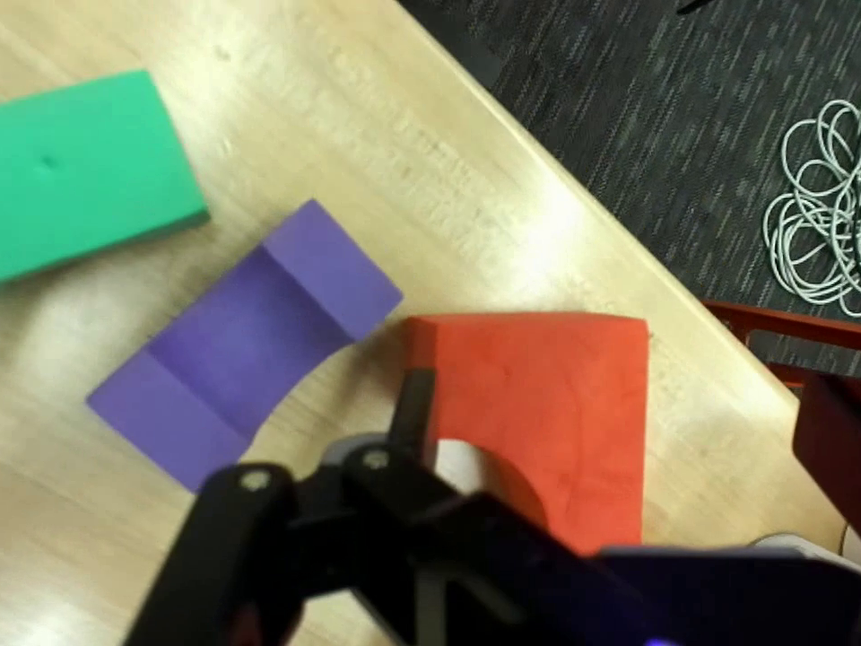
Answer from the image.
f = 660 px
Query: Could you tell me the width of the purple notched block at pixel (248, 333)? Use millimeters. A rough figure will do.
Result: 35 millimetres
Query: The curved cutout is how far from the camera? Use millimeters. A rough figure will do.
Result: 201 millimetres
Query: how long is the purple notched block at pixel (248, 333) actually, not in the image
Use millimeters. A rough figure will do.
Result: 75 millimetres
